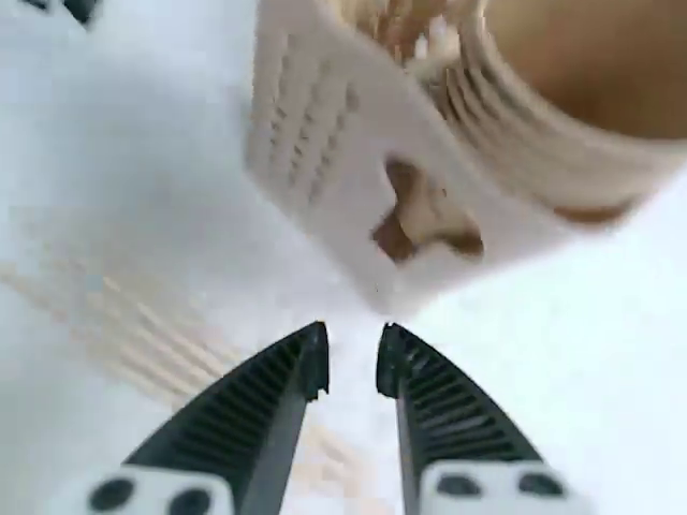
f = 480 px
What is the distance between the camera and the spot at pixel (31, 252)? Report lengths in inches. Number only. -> 8.9
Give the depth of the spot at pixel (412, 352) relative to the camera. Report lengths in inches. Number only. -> 4.7
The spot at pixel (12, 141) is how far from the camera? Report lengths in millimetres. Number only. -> 230
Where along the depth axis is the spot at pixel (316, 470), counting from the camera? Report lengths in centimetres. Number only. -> 24.2
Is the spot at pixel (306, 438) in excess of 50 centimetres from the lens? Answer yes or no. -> No
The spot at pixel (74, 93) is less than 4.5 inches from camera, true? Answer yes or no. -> No
